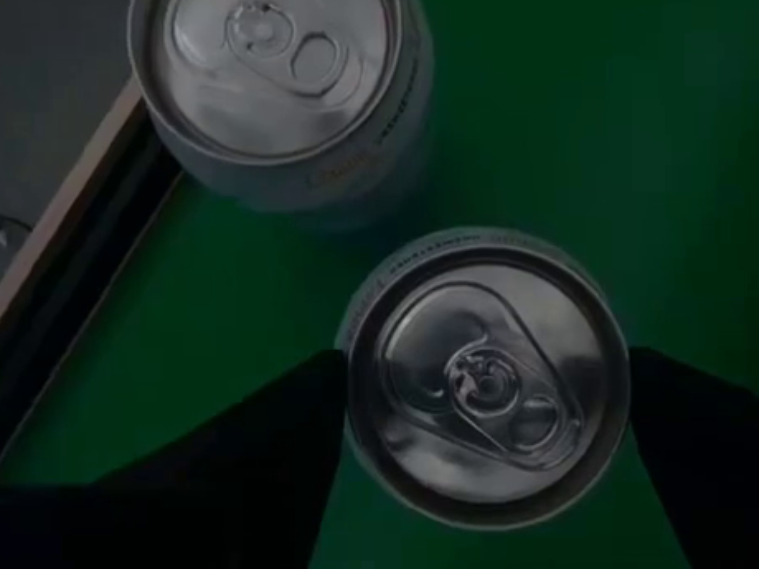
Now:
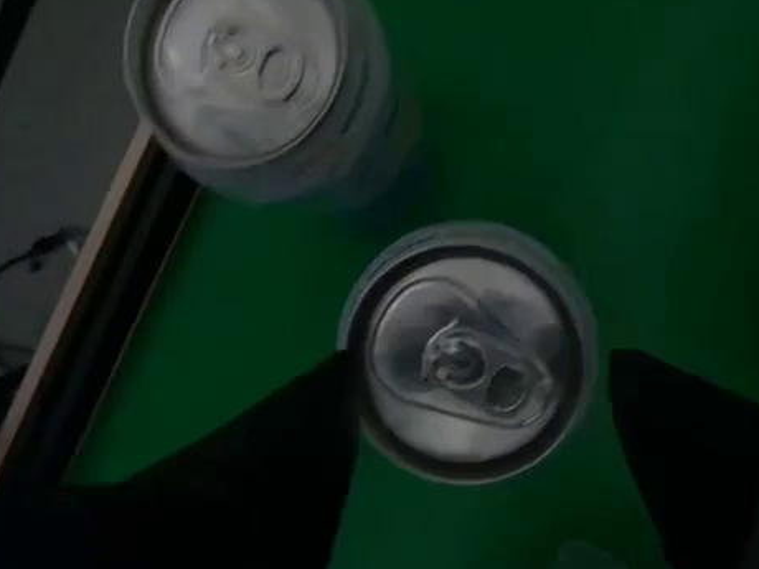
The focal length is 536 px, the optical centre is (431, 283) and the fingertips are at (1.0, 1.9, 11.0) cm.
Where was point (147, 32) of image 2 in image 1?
out of view
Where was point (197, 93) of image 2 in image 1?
[210, 73]
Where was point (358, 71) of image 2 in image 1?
[408, 72]
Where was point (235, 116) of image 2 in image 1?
[254, 106]
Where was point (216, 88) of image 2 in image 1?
[236, 71]
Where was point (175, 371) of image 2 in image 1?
[124, 388]
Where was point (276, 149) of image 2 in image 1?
[301, 150]
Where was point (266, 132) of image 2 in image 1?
[290, 130]
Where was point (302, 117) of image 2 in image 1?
[339, 117]
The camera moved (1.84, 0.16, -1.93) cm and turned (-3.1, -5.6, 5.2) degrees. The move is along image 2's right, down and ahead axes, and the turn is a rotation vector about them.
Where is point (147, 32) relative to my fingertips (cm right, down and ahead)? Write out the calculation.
In image 1: out of view, so can't triangulate
Depth by eye ≈ 12.5 cm
Right of the camera = (x - centre x) * depth / focal length = (147 - 431) * 12.5 / 536 = -6.6 cm
Down from the camera = (y - centre y) * depth / focal length = (32 - 283) * 12.5 / 536 = -5.9 cm
From the fingertips = (right, down, depth) - fingertips = (-6.6, -5.9, 12.5) - (1.0, 1.9, 11.0) = (-7.6, -7.8, 1.5) cm
Between the fingers? no
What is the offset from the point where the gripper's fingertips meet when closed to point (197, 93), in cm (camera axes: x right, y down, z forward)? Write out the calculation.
In image 1: (210, 73)
Lens distortion: small
With the camera's turn undone = (210, 73) rotated by (3.1, 5.6, -5.2) degrees = (246, 66)
Disparity in x = 246 - 197 = 49 px
Pixels from centre = 246 - 431 = -185 px
Depth = (focal length * move right - pixels from centre * move ahead) / disparity = (536 * 1.84 - (-185) * (-1.93)) / 49 = (986.24 - 357.05) / 49 = 629.19 / 49 = 12.8 cm
Right of the camera = (x - centre x) * depth / focal length = (197 - 431) * 12.8 / 536 = -5.6 cm
Down from the camera = (y - centre y) * depth / focal length = (93 - 283) * 12.8 / 536 = -4.5 cm
From the fingertips = (right, down, depth) - fingertips = (-5.6, -4.5, 12.8) - (1.0, 1.9, 11.0) = (-6.6, -6.4, 1.8) cm
Between the fingers? no
